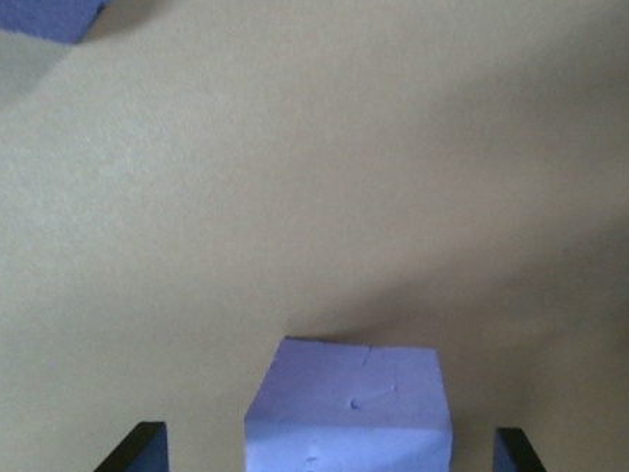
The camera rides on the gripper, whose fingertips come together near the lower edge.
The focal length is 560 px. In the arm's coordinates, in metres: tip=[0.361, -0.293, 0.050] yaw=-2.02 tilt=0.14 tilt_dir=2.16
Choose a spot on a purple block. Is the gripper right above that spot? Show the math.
Purple block: at (352, 468)
Going straight down, the gripper lands at: (331, 454)
Error right in the image ≈ 0.006 m
Error up in the image ≈ -0.004 m
Image right, in the arm's axes = (cos(yaw), sin(yaw)) = (cos(-2.02), sin(-2.02)) = (-0.434, -0.901)
Image up, in the arm's axes = (-sin(yaw), cos(yaw)) = (0.901, -0.434)
Move = error right × image right + error up × image up = 0.006 × (-0.434, -0.901) + (-0.004) × (0.901, -0.434) = (-0.006, -0.004) m
New position = tip + move = (0.361, -0.293) + (-0.006, -0.004) = (0.355, -0.297) m
Distance to move = √((-0.006)² + (-0.004)²) = 0.007 m
Lined up (within 0.02 m)? 0.007 < 0.02, so yes
